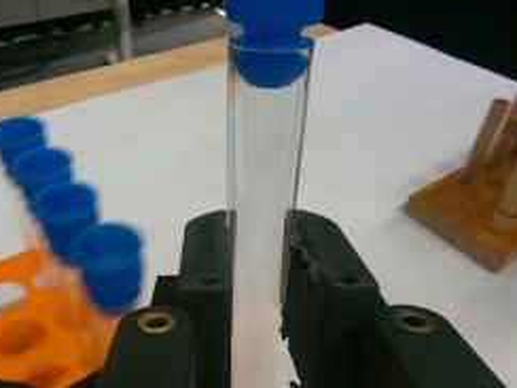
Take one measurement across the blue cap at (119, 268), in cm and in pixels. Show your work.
Physical span ~ 1.3 cm
Endpoints: (81, 268), (140, 268)
Apparent span = 140 - 81 = 59 px
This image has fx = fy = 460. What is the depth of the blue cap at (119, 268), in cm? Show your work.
Distance = focal length * physical span / apparent span = 460 * 1.3 / 59 = 10.1 cm
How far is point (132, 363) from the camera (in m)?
0.063
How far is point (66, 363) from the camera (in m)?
0.159
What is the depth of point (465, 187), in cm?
30.0
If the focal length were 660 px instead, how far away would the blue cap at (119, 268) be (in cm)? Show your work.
Distance = focal length * physical span / apparent span = 660 * 1.3 / 59 = 14.5 cm
